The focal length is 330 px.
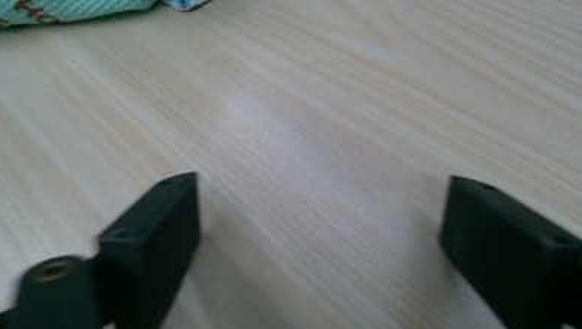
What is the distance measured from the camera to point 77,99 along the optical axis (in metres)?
0.13

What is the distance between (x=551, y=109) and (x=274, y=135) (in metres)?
0.11

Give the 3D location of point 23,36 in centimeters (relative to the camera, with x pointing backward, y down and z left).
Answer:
(-14.8, -5.9, 12.3)

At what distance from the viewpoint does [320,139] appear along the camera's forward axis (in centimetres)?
12.2

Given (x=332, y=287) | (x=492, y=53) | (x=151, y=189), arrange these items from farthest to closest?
(x=492, y=53) > (x=332, y=287) > (x=151, y=189)

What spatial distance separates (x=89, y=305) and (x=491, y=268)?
78 millimetres

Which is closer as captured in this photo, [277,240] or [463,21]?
[277,240]

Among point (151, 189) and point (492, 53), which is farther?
point (492, 53)

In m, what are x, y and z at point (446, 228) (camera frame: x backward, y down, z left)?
(-0.090, 0.018, -0.043)

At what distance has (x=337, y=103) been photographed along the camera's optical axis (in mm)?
130

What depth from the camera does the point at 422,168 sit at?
11.7 centimetres

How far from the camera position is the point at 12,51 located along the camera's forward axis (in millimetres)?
144

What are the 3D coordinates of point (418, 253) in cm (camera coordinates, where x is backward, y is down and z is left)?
(-10.2, 2.8, -4.0)

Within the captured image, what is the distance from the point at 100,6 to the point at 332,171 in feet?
0.43

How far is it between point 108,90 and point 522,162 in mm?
163

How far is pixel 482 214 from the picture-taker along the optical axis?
0.07 meters

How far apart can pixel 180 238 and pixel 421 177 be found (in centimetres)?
8.4

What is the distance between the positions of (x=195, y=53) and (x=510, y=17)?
15.0cm

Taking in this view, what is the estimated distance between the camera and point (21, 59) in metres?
0.14

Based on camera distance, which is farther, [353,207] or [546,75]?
[546,75]

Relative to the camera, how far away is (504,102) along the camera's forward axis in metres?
0.13

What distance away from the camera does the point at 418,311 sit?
94mm

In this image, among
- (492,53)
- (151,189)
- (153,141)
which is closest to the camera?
(151,189)
